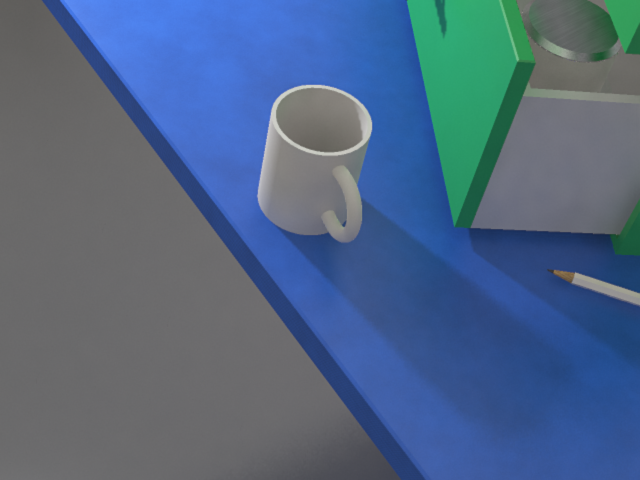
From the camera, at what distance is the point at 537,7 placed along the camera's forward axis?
78.7cm

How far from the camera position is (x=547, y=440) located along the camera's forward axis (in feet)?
2.273

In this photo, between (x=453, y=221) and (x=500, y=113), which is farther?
(x=453, y=221)

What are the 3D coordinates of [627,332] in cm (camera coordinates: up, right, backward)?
(-6.4, 21.3, -76.1)

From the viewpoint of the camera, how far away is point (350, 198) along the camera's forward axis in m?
0.712

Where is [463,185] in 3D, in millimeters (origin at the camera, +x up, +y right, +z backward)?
(38, 101, -770)

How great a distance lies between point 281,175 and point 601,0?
37.4 cm

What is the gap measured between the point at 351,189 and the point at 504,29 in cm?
14.1

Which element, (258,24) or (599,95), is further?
(258,24)

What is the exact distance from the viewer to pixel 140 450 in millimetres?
1430

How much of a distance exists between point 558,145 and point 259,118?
235 mm

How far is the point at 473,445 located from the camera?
0.682 meters

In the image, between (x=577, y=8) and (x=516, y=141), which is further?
(x=577, y=8)

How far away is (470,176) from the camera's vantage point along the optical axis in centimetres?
75.5

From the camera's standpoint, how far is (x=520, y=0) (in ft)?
3.212

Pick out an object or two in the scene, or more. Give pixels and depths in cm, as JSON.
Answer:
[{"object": "mug", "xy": [311, 176], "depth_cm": 72.8}]

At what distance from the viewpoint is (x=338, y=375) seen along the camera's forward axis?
0.713 m

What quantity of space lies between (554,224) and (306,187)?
191 mm
